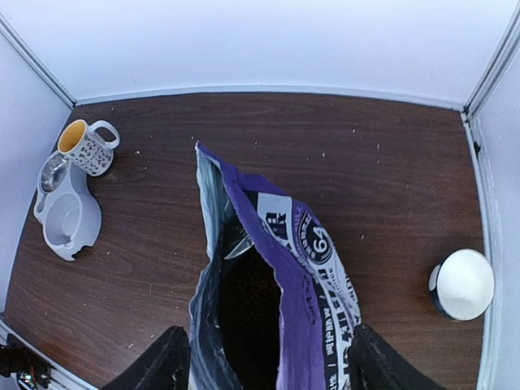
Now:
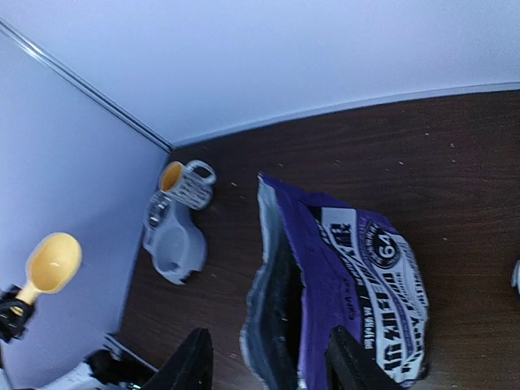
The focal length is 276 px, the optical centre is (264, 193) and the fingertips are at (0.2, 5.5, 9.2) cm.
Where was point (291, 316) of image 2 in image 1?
[221, 321]
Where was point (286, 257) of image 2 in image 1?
[220, 249]
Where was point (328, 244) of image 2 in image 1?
[271, 236]
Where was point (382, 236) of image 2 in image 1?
[316, 228]
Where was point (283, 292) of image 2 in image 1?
[215, 293]
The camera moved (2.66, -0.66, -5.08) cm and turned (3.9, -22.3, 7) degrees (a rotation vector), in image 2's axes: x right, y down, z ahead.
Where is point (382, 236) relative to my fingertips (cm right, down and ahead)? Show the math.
Match in image 1: (316, 228)
Lens distortion: too large to triangulate
Estimated depth ≈ 30.0 cm
Right of the camera ≈ 13.8 cm
Down from the camera ≈ 5.0 cm
Offset = (right, down, depth) - fingertips = (13.8, 5.0, 30.0) - (0.2, 5.5, 9.2) = (13.6, -0.5, 20.8) cm
Between the fingers? no
